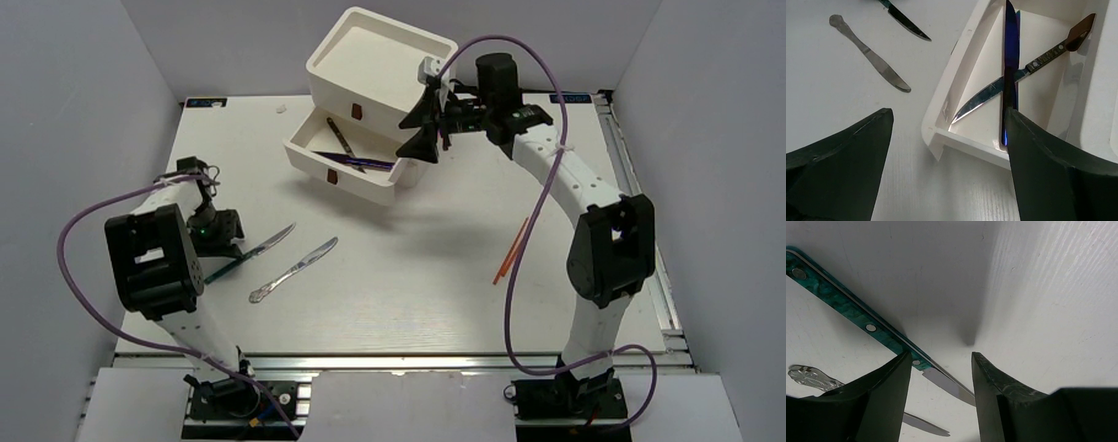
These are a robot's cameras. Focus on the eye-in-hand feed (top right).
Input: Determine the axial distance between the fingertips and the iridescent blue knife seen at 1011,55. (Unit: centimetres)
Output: 17.0
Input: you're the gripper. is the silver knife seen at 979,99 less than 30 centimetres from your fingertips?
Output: Yes
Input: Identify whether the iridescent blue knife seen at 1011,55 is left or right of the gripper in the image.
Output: right
